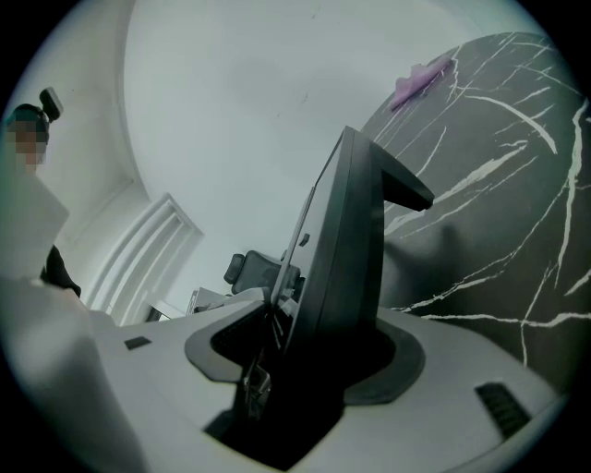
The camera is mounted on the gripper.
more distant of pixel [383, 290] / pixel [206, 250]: pixel [206, 250]
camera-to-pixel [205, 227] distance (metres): 1.5
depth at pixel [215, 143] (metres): 0.7
